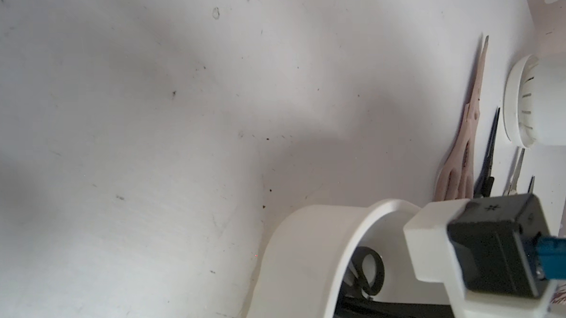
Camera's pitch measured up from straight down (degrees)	41
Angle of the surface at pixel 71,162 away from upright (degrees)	90
